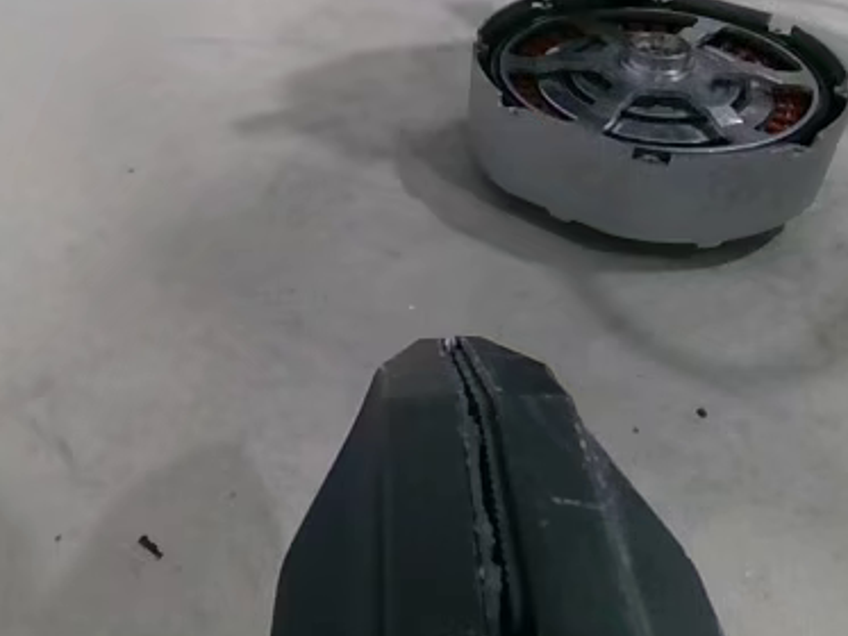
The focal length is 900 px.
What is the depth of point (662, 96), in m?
0.198
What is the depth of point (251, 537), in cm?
13.4
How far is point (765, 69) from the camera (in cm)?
20.7
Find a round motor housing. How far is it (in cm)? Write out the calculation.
Position in the image: (678, 119)
Opposite edges: (472, 100), (839, 133)
Span in the image = sqrt((839 - 472)^2 + (133 - 100)^2) = 368 px
Physical span ≈ 7.9 cm
Depth = focal length * physical span / span in the image = 900 * 7.9 / 368 = 19.3 cm
